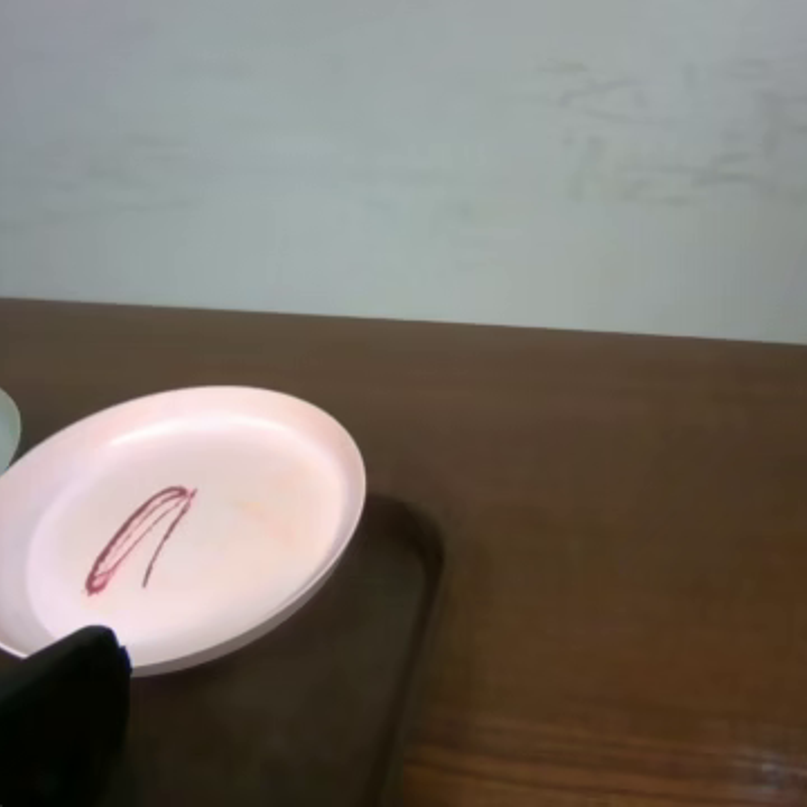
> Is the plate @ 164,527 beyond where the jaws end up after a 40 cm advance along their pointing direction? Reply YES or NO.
NO.
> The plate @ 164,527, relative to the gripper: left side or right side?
Left.
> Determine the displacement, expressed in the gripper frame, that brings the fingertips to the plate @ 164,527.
Left by 15.5 cm, then down by 13.9 cm, then forward by 23.3 cm.
